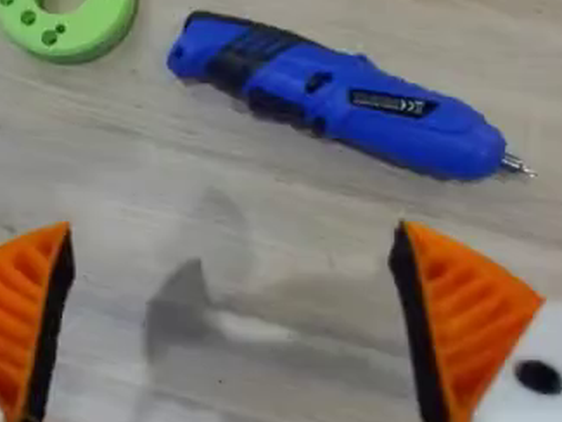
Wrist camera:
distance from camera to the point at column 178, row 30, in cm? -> 41.0 cm.
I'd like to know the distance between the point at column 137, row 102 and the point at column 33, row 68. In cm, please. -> 7.2 cm.
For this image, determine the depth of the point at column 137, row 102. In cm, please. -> 40.2 cm.
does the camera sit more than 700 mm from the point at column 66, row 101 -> Nope.
